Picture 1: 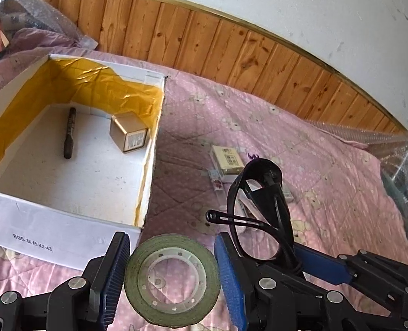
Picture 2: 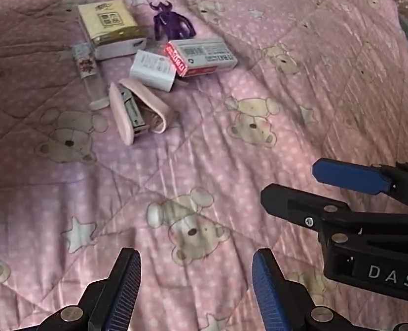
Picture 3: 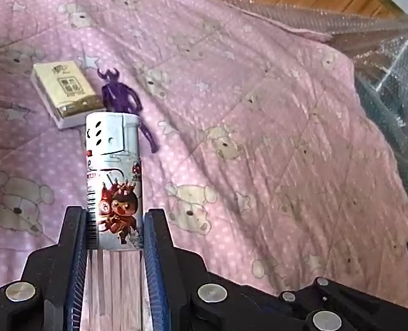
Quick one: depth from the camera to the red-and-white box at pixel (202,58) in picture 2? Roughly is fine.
Roughly 281 mm from the viewpoint.

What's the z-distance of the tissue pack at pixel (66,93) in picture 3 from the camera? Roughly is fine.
Around 355 mm.

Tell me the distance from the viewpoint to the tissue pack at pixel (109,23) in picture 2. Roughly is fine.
Around 275 mm.

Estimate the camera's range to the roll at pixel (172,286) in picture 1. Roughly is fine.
It's roughly 255 mm from the lens.

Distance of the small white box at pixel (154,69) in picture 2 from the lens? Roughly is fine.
Roughly 272 mm from the viewpoint.

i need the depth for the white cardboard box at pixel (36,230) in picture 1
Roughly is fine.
Maybe 165 mm.

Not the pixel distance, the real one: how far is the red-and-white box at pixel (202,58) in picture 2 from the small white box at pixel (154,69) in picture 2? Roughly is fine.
Estimated: 47 mm.

